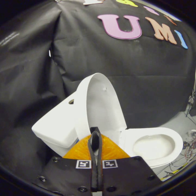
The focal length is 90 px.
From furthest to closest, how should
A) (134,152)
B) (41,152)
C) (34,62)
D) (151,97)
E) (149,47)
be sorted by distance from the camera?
(151,97) → (149,47) → (134,152) → (34,62) → (41,152)

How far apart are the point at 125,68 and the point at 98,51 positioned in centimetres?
22.8

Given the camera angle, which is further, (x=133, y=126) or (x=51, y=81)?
(x=133, y=126)

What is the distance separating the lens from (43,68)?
35.4 cm

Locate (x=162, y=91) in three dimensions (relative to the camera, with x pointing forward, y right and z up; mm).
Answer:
(626, 552, 67)

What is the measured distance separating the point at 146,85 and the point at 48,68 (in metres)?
0.68

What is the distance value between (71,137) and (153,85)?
698 millimetres

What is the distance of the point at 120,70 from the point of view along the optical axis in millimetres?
568

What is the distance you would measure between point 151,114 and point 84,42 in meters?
0.88

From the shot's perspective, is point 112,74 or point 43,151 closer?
point 43,151

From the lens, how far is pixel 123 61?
0.54 metres

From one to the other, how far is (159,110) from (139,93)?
0.34 metres

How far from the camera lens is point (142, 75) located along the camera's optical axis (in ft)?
1.89

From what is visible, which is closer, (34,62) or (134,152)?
(34,62)

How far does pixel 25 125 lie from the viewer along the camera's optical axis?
0.724ft

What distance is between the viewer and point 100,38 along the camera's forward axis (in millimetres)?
464

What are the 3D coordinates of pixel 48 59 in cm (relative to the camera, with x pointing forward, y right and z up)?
(39.9, -27.6, 25.2)

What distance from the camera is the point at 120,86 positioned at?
621 millimetres

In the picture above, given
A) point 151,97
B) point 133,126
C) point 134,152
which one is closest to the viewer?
point 134,152

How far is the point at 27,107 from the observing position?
24.6cm

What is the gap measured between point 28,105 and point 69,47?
0.48m

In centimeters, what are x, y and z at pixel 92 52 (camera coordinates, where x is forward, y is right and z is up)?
(51.3, -3.5, 34.3)

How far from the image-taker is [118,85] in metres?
0.62
